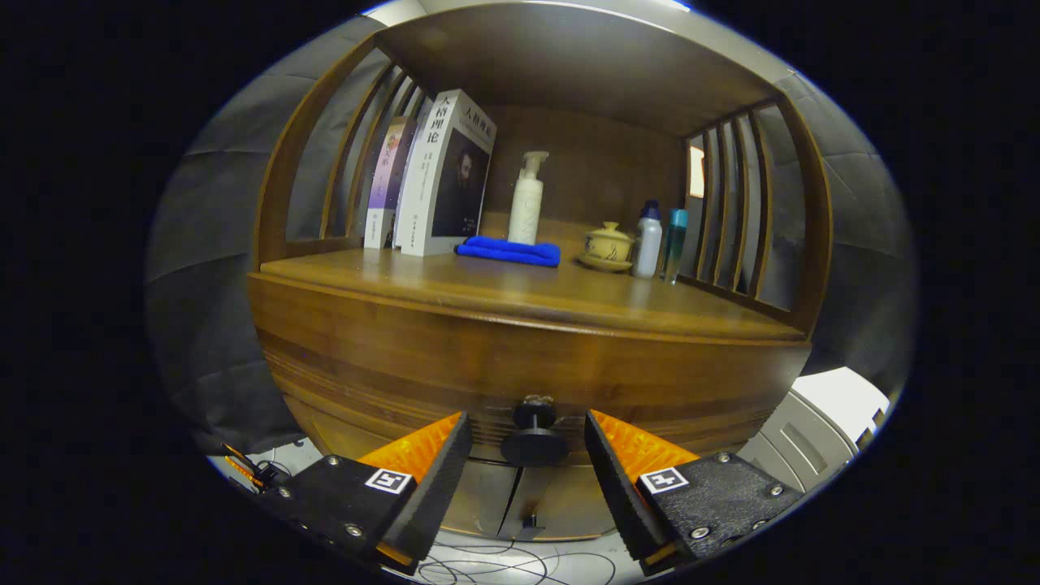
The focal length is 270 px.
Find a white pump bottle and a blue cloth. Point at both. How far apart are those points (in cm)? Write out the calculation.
White pump bottle: at (525, 212), depth ≈ 35.6 cm
Blue cloth: at (539, 254), depth ≈ 33.1 cm
Offset across the image ≈ 7.9 cm
Depth offset = 35.6 − 33.1 = 2.5 cm
Distance = √(offset across the image² + depth offset²) = √(7.9² + 2.5²) = 8.3 cm
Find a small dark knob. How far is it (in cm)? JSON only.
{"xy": [532, 448], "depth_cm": 12.4}
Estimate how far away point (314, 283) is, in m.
0.135
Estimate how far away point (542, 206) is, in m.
0.451
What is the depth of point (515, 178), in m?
0.436
